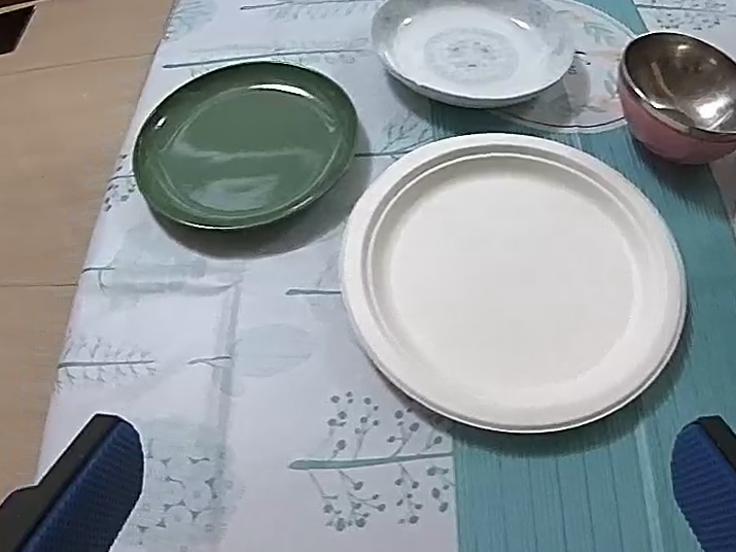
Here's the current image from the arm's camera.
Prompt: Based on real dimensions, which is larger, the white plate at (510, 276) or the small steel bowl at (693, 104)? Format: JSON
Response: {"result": "white plate"}

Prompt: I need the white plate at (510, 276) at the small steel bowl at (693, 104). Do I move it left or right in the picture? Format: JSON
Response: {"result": "right"}

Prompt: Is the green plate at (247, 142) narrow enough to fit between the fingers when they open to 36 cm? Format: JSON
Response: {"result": true}

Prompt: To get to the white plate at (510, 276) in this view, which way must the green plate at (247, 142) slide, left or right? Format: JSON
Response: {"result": "right"}

